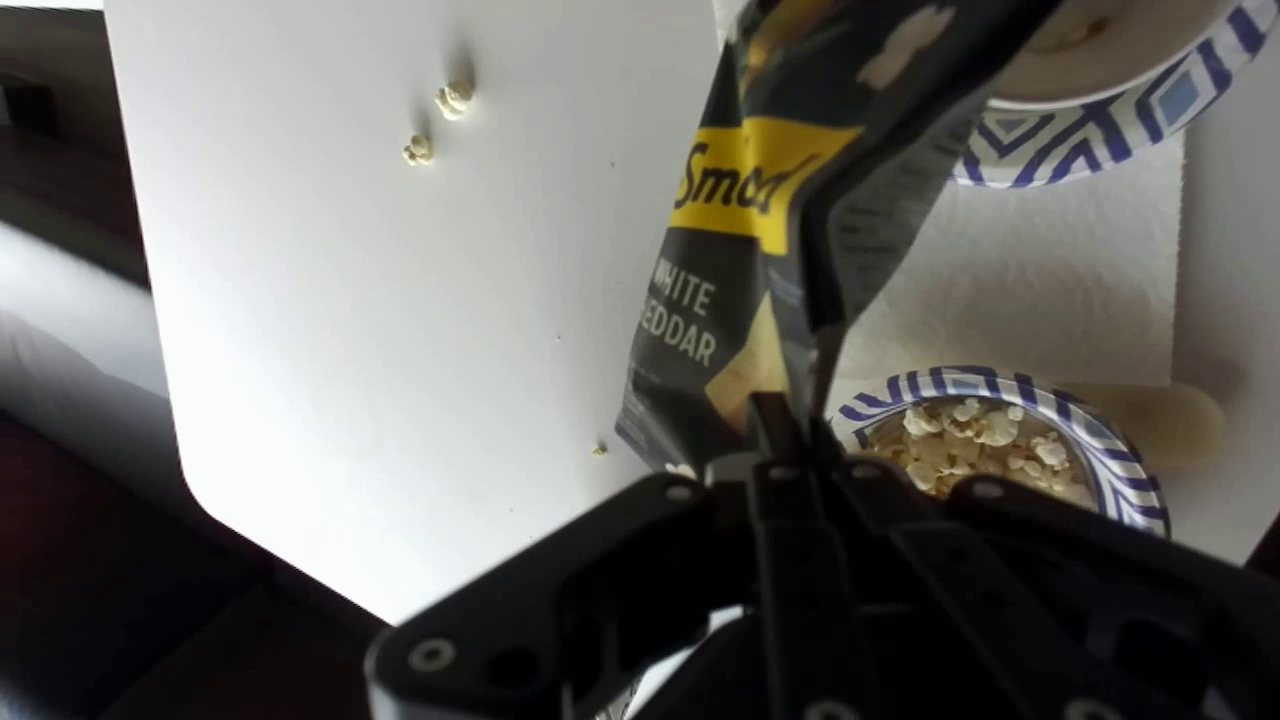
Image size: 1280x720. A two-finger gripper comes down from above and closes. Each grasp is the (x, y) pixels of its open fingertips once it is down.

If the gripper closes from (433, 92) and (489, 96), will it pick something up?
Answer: Yes

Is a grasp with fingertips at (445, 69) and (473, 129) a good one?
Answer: Yes

